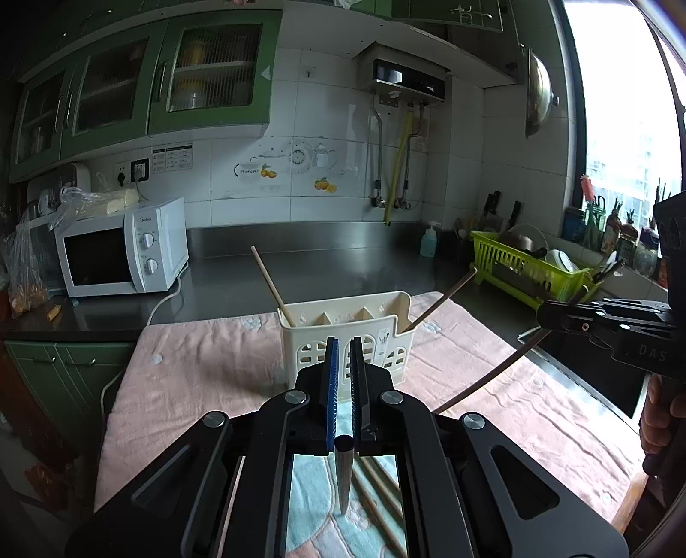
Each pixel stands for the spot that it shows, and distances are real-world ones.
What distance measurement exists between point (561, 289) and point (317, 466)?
741 mm

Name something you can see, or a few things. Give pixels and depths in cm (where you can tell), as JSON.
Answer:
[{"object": "chopstick", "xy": [343, 477]}, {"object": "green dish rack", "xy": [528, 266], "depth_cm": 66.7}, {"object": "cream utensil holder", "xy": [347, 339]}, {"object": "white microwave", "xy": [120, 249], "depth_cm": 54.2}, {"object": "soap bottle", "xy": [429, 241], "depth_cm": 113.0}]

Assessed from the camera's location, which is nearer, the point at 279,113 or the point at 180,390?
the point at 180,390

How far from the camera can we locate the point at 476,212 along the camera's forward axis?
119.1 centimetres

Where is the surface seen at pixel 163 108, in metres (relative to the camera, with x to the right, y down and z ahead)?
(-0.500, -0.464, 0.485)

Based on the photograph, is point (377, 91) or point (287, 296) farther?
point (377, 91)

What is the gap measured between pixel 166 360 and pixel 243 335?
0.169m

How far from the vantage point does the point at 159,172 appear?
785 mm

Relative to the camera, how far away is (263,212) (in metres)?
1.016

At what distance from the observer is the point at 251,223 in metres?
1.015

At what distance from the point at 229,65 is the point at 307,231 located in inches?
28.74

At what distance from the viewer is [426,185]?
1201 mm

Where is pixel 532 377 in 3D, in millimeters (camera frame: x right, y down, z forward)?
(369, 197, 400)

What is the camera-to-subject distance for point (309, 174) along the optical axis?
3.366ft

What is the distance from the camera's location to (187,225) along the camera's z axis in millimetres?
913

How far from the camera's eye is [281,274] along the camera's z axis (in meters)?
0.848

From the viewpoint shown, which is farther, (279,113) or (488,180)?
(488,180)

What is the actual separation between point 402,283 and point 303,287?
317mm
